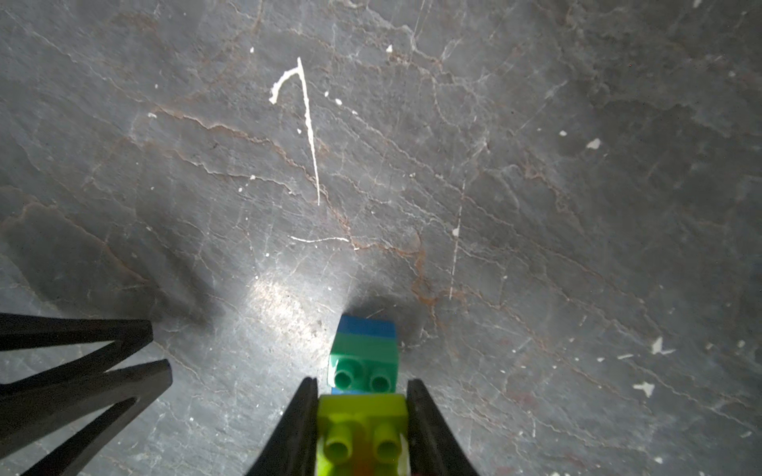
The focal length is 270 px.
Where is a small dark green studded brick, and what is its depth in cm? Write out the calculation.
Position in the image: (363, 362)
Opposite edges: (329, 360), (397, 367)
Size in the image = √((397 - 329)² + (367 - 360)²) = 68 px
Real size ≈ 3.0 cm
Distance = focal length × real size / size in the image = 270 × 3.0 / 68 = 11.9 cm
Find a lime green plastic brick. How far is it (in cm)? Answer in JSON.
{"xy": [362, 428], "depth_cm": 7.9}
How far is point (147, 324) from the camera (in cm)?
15.5
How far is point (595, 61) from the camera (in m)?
0.124
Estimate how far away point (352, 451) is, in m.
0.078
